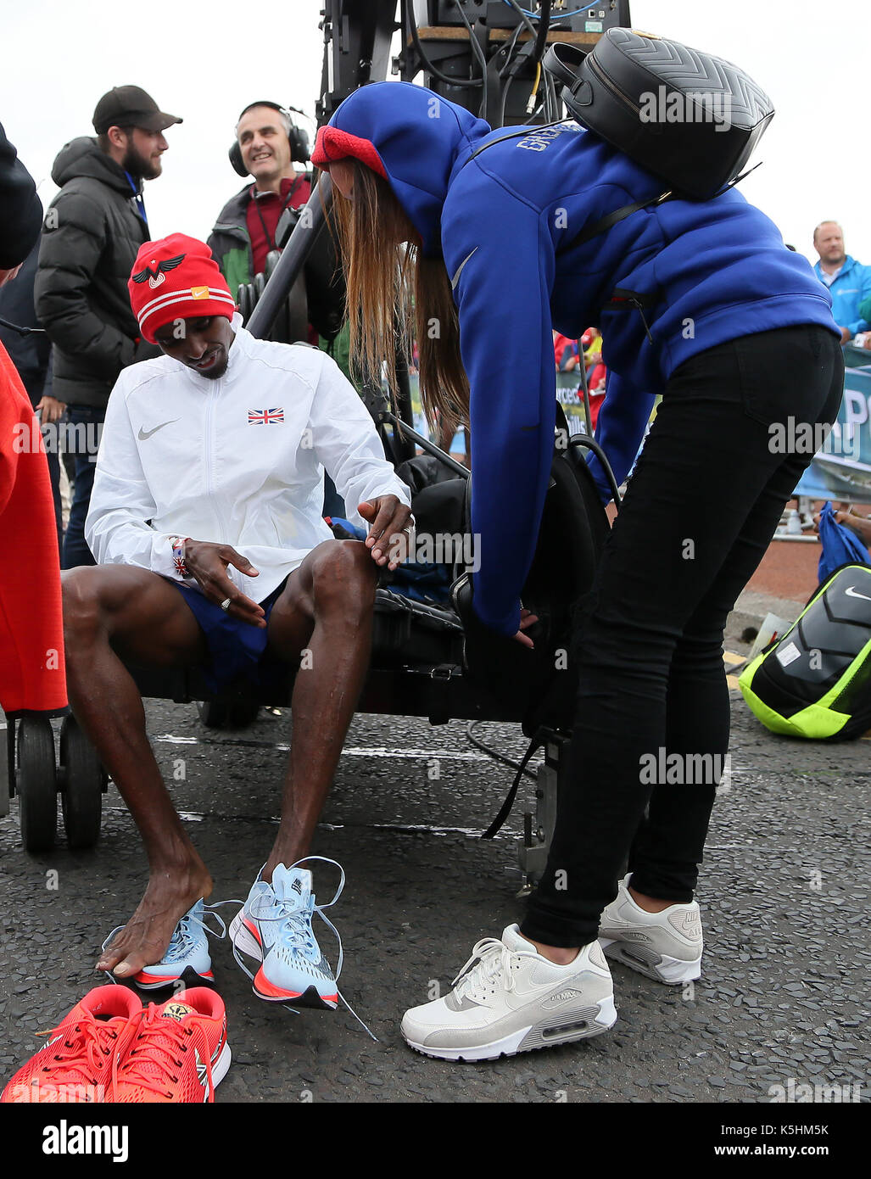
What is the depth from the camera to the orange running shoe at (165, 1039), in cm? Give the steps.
Edge pixels: (117, 1065), (230, 1065)
Real size across the view ≈ 17.1 cm
Size in the image = 230 − 117 = 113 px
Focal length ≈ 1060 px
Depth = focal length × real size ÷ size in the image = 1060 × 17.1 ÷ 113 = 160.4 cm
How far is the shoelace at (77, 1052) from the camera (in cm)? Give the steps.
Edge pixels: (80, 1003), (56, 1102)
Real size across the view ≈ 15.1 cm
Size in the image = √((80 − 56)² + (1102 − 1003)²) = 102 px
Depth = focal length × real size ÷ size in the image = 1060 × 15.1 ÷ 102 = 156.9 cm
